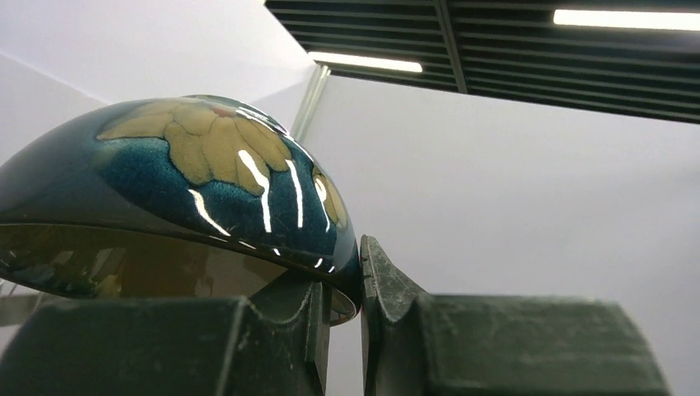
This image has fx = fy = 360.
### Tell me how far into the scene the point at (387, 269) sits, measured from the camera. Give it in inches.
About 3.9 inches

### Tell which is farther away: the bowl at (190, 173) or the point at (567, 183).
The point at (567, 183)

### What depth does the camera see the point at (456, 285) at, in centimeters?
About 75.7 centimeters

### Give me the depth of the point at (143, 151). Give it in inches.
About 3.2 inches

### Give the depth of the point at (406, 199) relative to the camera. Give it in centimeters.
About 86.3 centimeters

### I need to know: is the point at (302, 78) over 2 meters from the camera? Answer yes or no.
No

